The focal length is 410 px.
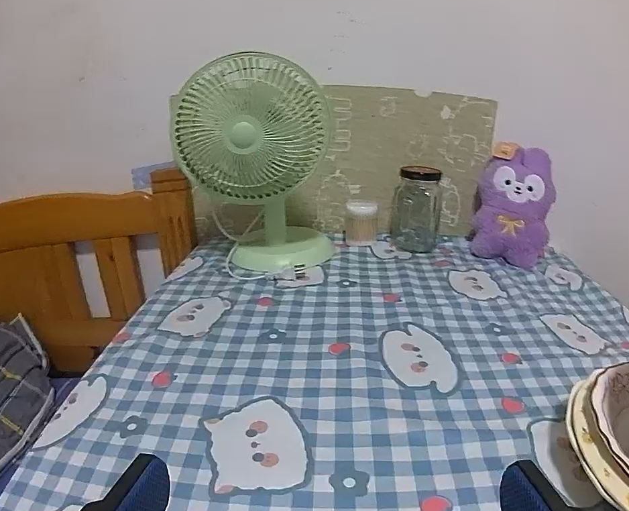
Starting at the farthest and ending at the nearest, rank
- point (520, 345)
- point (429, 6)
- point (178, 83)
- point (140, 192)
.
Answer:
point (140, 192) > point (178, 83) > point (429, 6) > point (520, 345)

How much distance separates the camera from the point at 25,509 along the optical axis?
21.1 cm

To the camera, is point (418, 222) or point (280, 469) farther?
point (418, 222)

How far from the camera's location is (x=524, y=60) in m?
0.637

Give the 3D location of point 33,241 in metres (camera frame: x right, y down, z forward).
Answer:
(-0.642, -0.068, 0.792)

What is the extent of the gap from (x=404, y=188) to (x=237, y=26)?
16.52 inches

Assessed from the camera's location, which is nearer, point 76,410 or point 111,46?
point 76,410

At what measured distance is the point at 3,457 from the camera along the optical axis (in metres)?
0.571

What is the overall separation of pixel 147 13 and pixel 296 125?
1.470 feet

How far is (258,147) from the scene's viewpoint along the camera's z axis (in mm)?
517

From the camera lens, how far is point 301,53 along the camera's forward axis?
67.5cm

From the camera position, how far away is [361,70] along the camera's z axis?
0.680 meters

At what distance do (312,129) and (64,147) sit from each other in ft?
1.873

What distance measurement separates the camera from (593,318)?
48.1cm

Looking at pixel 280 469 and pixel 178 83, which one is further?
pixel 178 83

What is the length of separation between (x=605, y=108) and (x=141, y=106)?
0.898 m

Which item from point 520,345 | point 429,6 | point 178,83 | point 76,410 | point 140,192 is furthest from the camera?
point 140,192

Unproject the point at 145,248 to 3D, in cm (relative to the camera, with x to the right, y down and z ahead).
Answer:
(-34.8, -2.6, 80.8)

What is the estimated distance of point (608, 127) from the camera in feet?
2.149

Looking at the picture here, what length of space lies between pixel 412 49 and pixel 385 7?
0.093 metres

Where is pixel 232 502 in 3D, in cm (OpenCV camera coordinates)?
(-5.8, 16.5, 23.9)

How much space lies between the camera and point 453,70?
2.179 feet
